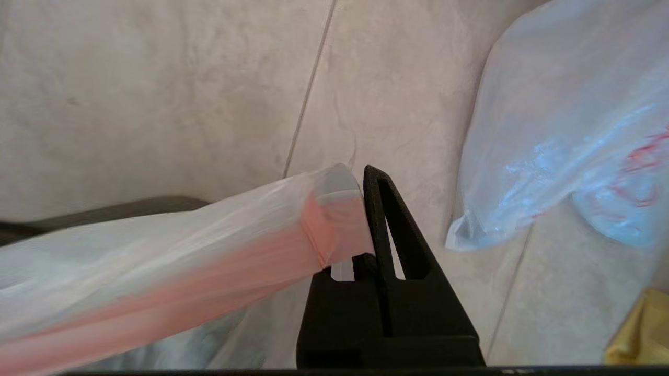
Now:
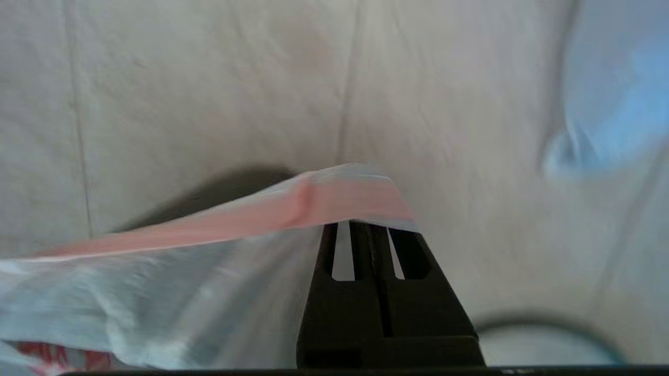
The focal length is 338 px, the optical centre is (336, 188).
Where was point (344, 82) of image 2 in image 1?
[286, 153]
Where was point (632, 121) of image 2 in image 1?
[509, 213]
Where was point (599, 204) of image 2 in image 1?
[487, 278]
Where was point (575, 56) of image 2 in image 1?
[469, 159]
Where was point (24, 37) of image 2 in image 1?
out of view
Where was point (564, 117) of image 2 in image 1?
[463, 205]
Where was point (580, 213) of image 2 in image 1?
[474, 284]
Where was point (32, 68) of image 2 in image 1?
out of view
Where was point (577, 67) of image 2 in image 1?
[471, 167]
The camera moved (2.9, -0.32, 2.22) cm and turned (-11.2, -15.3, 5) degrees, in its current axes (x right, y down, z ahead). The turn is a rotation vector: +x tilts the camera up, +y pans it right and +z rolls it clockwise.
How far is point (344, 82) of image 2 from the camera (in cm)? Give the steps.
In image 1: (286, 153)
Lens distortion: small
Corrected for the turn = (286, 153) rotated by (11.2, 15.3, -5) degrees = (371, 85)
Parallax in x = 371 - 344 = 27 px
Pixels from centre = 371 - 336 = 35 px
Depth = (focal length × move right - pixels from centre × move ahead) / parallax = (338 × 2.9 - 35 × 2.22) / 27 = (980.2 - 77.7) / 27 = 902.5 / 27 = 33.4 cm
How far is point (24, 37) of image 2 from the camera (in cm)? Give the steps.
In image 1: out of view, so can't triangulate
Depth ≈ 38.1 cm
